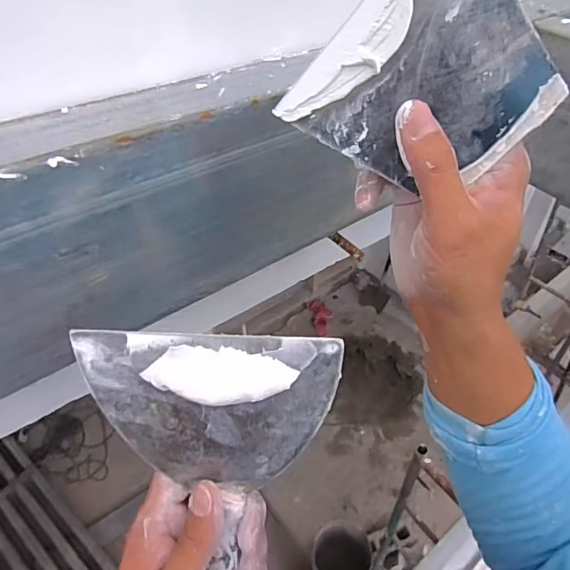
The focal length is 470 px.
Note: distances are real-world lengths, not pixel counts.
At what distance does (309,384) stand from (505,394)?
0.393 feet

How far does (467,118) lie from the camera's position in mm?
209

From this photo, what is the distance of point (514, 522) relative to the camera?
0.319 meters

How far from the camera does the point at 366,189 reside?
0.808ft

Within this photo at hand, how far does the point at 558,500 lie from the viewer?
0.307 meters

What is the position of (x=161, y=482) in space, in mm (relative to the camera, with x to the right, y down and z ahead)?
(-71, 114, 291)

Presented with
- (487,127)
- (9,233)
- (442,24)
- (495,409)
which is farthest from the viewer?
(495,409)

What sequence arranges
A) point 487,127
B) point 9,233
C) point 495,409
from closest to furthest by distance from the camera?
1. point 487,127
2. point 9,233
3. point 495,409

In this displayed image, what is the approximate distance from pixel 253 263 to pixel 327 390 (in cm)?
15.1

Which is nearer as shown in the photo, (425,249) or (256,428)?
(425,249)

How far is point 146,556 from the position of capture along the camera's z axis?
274 millimetres

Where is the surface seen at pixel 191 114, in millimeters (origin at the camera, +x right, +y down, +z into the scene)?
(-53, -98, 268)

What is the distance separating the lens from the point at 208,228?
0.329 meters

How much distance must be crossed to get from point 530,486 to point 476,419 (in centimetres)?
6.1

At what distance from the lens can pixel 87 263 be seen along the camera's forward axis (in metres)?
0.286

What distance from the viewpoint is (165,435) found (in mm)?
282

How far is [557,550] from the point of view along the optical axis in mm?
313

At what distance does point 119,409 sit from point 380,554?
257.8 centimetres

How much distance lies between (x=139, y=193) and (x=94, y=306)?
0.081 meters

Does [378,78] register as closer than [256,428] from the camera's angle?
Yes

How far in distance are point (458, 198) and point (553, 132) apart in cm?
30.6

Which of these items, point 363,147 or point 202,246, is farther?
point 202,246

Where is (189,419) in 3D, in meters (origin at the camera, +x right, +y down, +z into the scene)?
(-0.053, 0.074, 0.276)
